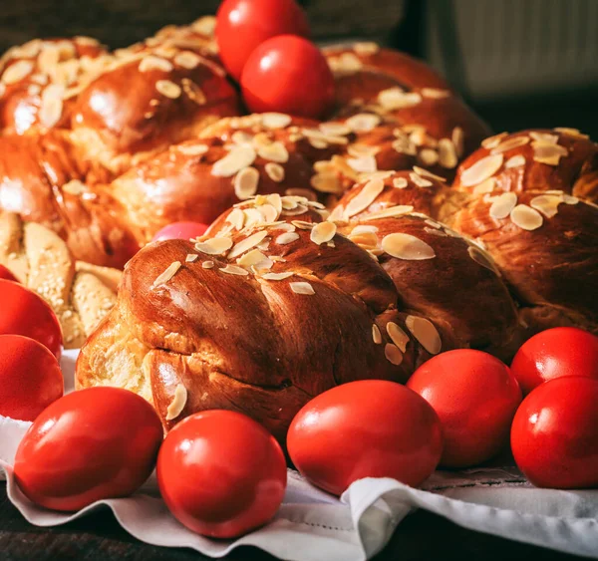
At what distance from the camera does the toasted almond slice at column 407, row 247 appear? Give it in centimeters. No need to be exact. 56cm from the camera.
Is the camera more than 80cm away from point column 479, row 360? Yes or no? No
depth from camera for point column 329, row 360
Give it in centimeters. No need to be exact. Its depth is about 51cm.
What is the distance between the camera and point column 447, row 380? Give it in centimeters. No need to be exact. That's 51cm.
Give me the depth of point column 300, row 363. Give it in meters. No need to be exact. I'd estimate 0.51m.
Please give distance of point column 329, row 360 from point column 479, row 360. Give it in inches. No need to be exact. Estimated: 2in.
